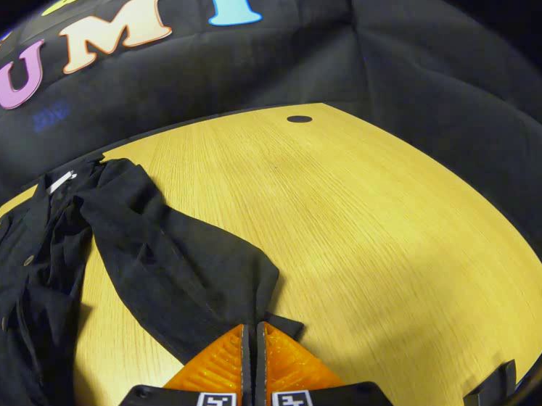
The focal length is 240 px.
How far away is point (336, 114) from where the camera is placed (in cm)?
48.5

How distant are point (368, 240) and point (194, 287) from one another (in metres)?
0.14

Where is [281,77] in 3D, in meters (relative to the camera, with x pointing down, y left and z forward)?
(-0.490, -0.048, 0.709)

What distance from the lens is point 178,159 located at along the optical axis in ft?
1.09

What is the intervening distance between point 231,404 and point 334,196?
0.21 meters

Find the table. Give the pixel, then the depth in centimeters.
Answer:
(368, 218), 20.6 centimeters

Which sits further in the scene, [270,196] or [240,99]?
[240,99]

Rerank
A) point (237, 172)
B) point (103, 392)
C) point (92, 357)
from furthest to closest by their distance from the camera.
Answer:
1. point (237, 172)
2. point (92, 357)
3. point (103, 392)

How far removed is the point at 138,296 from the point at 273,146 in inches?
10.78

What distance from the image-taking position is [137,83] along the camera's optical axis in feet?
1.85

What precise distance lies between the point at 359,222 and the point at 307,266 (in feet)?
0.23

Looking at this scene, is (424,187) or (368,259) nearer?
(368,259)

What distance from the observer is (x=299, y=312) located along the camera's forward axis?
0.14m

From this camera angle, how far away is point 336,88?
2.518 ft

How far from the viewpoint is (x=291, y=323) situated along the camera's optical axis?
0.13 m

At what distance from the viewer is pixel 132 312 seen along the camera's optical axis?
0.14 meters

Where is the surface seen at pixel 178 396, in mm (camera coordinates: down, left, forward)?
(69, 29, 47)

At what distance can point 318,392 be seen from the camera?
0.176ft
